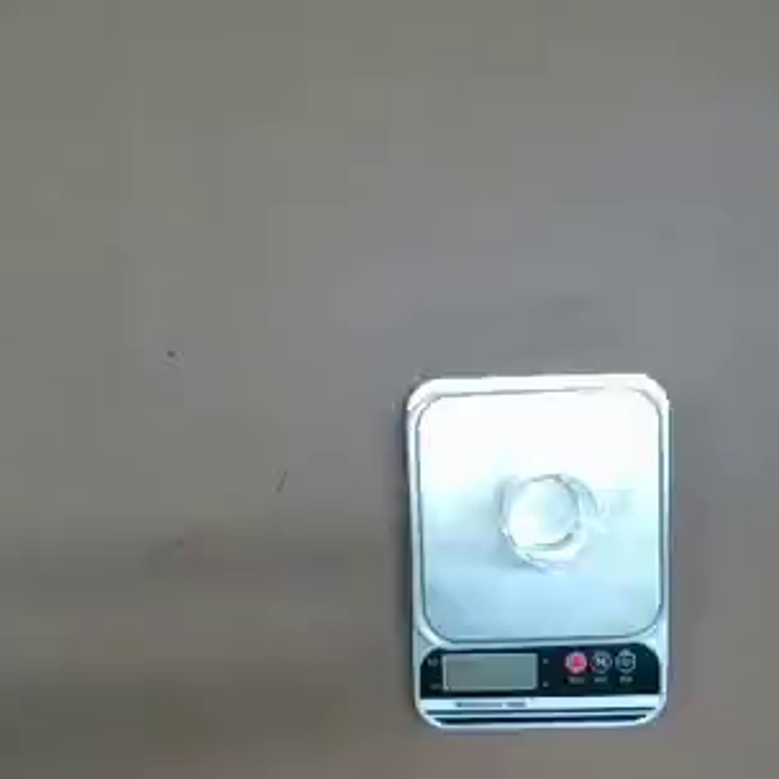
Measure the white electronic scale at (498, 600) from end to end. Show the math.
Real size ~ 20.0 cm
Edges: (537, 378), (544, 724)
Apparent size = sqrt((544 - 537)**2 + (724 - 378)**2) = 346 px
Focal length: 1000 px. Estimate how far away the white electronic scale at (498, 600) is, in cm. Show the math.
Depth = focal length * real size / apparent size = 1000 * 20.0 / 346 = 57.8 cm
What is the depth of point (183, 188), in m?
0.569
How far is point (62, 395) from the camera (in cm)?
58.5
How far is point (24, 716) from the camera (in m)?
0.606
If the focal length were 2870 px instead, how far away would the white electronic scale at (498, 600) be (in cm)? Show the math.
Depth = focal length * real size / apparent size = 2870 * 20.0 / 346 = 165.9 cm
